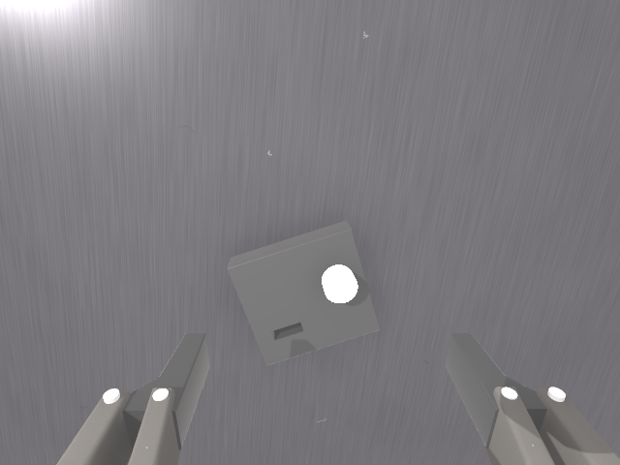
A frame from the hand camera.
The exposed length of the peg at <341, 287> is 1.0 centimeters.
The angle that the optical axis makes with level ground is 73 degrees.
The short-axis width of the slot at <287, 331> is 0.6 centimeters.
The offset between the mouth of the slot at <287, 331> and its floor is 0.8 centimeters.
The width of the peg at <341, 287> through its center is 1.8 centimeters.
